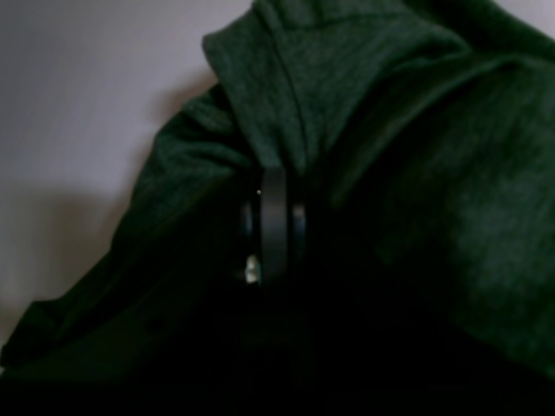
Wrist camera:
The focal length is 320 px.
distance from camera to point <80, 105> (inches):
7.0
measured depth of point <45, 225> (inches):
7.1
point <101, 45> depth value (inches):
6.9
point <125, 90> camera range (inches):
6.6
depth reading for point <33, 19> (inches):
7.8
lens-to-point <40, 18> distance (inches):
7.7
